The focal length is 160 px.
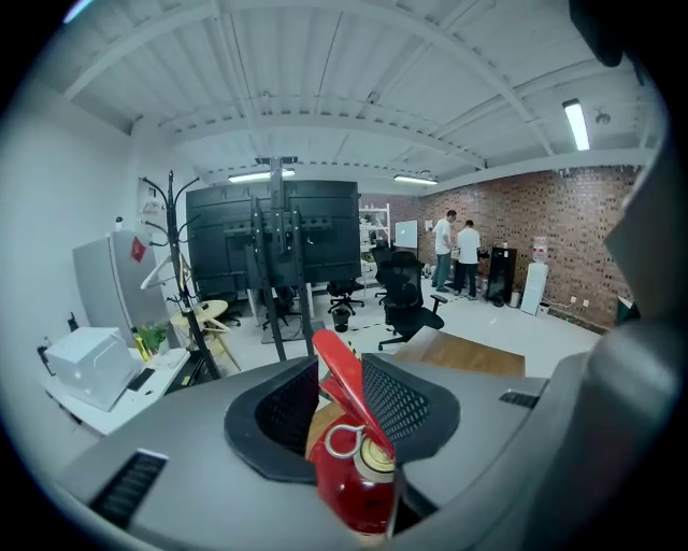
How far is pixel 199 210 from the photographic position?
835 millimetres

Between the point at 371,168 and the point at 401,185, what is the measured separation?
128.1 centimetres

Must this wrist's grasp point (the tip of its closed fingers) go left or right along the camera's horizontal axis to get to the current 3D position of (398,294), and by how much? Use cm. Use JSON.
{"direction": "right", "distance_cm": 68.1}

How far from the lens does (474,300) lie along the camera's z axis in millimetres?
2654

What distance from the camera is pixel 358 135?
86.52 inches

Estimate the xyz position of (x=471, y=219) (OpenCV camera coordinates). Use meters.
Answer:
(3.188, -1.223, 3.162)

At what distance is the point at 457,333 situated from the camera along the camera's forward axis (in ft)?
5.98

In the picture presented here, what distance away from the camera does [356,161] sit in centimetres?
328.4

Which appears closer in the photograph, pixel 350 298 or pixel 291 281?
pixel 291 281

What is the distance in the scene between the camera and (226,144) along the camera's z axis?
1.92m

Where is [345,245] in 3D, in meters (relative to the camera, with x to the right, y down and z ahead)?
(0.049, -0.169, 1.127)

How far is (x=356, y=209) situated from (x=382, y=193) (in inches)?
154.43

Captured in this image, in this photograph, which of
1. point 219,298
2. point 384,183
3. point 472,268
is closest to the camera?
point 219,298

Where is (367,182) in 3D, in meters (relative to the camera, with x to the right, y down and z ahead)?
(0.773, -2.377, 4.056)

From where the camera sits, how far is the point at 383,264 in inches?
72.47

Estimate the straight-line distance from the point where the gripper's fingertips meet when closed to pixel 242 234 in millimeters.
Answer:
980

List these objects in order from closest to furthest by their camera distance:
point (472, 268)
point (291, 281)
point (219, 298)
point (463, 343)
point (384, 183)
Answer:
point (463, 343) < point (291, 281) < point (219, 298) < point (472, 268) < point (384, 183)

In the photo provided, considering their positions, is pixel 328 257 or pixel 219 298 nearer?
pixel 328 257

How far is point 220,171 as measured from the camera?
9.115ft

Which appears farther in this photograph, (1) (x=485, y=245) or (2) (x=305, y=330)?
(1) (x=485, y=245)

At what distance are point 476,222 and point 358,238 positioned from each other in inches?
146.18

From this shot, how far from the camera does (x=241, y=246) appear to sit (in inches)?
36.66

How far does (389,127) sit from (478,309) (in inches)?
130.95

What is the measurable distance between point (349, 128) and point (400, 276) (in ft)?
6.79

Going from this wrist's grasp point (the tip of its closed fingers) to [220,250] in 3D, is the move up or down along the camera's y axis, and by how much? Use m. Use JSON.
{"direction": "up", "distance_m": 0.180}

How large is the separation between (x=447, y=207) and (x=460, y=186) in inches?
25.88

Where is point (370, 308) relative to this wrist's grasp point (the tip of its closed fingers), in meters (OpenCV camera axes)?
(0.562, 0.641, 2.734)
